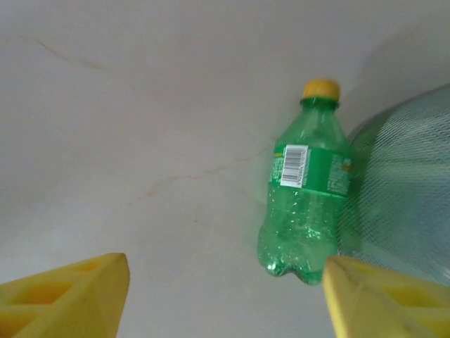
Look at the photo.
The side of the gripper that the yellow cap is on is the right.
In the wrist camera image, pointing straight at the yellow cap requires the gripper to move up.
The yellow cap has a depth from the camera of 22.8 centimeters.
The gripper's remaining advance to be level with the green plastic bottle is 10.6 centimeters.
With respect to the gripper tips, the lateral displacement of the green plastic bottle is 5.9 centimeters to the right.
